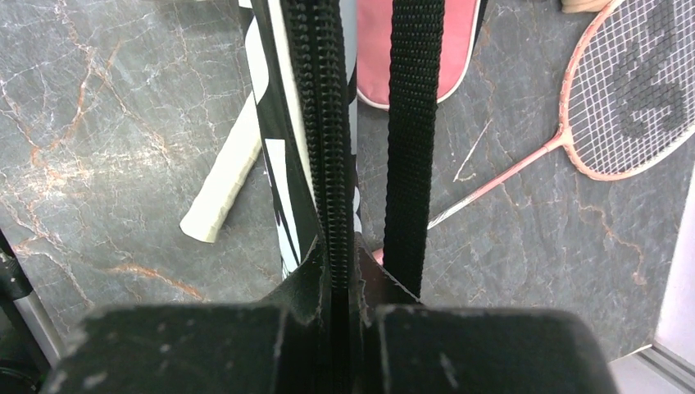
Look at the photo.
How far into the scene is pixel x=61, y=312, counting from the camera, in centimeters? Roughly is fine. It's about 29cm away.
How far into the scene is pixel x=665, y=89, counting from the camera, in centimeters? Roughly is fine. It's about 38cm away.
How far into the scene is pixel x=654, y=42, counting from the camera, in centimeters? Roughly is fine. It's about 35cm away.
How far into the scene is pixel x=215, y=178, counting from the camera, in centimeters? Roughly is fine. It's about 27cm away.
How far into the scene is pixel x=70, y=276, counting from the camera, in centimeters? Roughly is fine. It's about 28cm away.
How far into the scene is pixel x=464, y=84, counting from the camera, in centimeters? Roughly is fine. It's about 32cm away.
